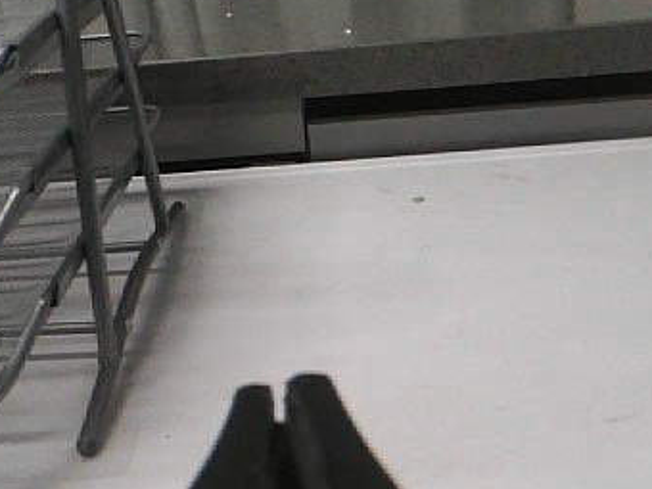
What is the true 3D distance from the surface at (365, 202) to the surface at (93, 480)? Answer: 31.5 cm
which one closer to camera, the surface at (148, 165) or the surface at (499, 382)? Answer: The surface at (499, 382)
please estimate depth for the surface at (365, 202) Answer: 67.7 cm
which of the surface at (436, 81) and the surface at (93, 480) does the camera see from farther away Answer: The surface at (436, 81)
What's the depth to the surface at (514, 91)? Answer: 74.6 cm
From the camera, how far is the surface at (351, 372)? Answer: 48.9 cm
